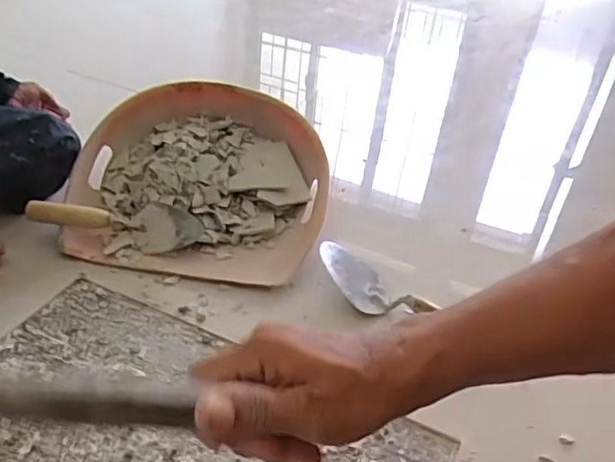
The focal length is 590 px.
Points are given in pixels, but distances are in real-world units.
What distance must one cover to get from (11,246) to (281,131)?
495mm

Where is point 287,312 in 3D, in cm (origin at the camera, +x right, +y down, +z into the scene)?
(-3.1, 12.1, 88.8)

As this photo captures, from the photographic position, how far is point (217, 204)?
1.01m

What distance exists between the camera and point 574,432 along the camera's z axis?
761mm

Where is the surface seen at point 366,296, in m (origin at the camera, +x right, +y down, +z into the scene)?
(0.089, 0.098, 0.895)

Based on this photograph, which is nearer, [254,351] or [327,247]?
[254,351]

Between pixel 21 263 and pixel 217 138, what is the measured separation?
39.2 centimetres

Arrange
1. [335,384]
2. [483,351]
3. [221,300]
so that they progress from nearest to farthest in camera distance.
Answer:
[335,384] < [483,351] < [221,300]

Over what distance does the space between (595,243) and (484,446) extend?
0.44 m

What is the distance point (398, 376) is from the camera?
343 mm

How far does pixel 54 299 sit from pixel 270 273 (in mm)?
320

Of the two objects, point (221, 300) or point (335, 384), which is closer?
point (335, 384)

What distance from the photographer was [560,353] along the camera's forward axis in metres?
0.37

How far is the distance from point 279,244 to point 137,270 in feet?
0.76

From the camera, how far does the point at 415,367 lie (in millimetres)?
346

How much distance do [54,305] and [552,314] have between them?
0.71m

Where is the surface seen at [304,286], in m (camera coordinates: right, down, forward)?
(-0.005, 0.087, 0.934)

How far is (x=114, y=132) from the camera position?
1.09 meters

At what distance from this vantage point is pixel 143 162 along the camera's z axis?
1.03m

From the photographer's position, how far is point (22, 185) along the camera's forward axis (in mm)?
939

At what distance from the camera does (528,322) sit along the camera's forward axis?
0.36m

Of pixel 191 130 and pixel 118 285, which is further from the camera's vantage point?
pixel 191 130

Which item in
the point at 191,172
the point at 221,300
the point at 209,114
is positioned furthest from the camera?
the point at 209,114
